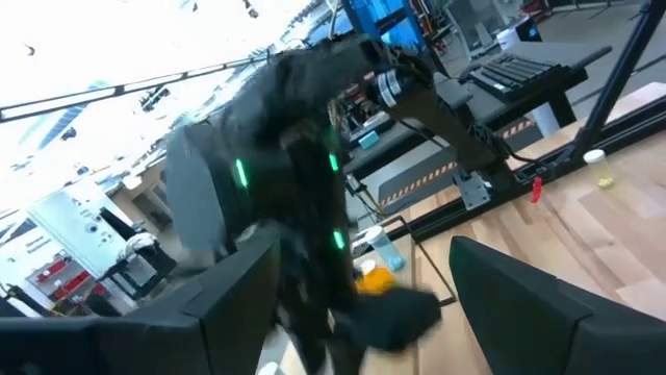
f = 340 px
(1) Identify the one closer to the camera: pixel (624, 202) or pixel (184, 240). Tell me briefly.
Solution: Pixel (184, 240) is nearer.
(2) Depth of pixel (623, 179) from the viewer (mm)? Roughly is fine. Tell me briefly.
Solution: I'd say 533 millimetres.
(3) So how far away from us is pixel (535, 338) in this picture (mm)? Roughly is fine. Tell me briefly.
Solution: Maybe 68 millimetres.
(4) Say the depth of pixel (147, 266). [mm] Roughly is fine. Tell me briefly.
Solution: I'd say 5013 millimetres.
